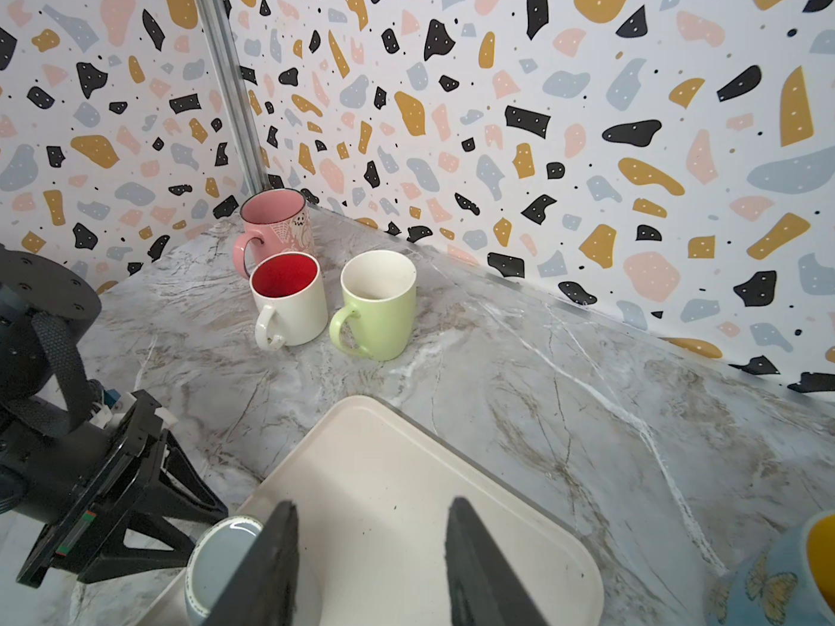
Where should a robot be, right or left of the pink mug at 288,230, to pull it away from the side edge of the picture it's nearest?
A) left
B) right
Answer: B)
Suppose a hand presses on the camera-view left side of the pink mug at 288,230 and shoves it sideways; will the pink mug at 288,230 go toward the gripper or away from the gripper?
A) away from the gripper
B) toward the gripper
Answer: B)
